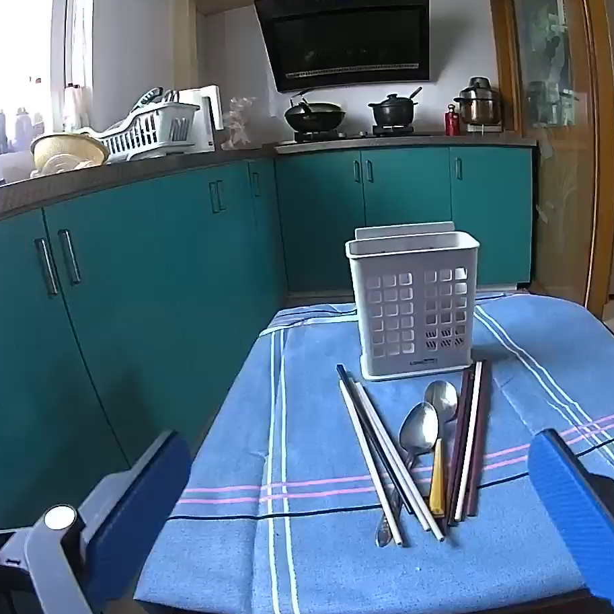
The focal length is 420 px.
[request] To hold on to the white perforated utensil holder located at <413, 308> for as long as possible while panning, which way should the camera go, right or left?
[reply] Right.
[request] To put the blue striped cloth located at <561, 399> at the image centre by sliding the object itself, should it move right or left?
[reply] Left.
